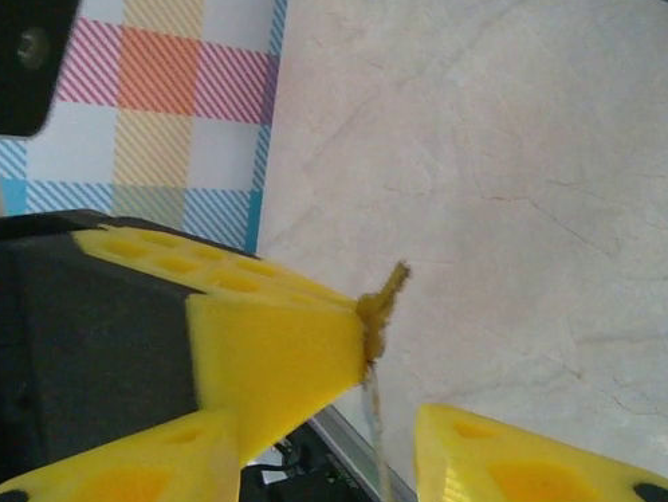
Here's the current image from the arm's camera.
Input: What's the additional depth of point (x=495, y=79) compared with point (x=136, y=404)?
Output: 0.235 m farther.
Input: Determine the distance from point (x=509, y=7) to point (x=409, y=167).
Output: Around 0.128 m.
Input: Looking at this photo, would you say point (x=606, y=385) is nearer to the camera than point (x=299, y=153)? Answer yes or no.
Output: Yes
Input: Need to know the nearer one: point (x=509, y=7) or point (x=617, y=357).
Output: The closer one is point (x=617, y=357).
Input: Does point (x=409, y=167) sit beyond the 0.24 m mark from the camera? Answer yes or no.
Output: Yes
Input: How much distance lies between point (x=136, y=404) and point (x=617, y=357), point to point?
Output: 0.250 m or so.
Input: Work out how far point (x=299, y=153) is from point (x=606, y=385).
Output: roughly 0.367 m
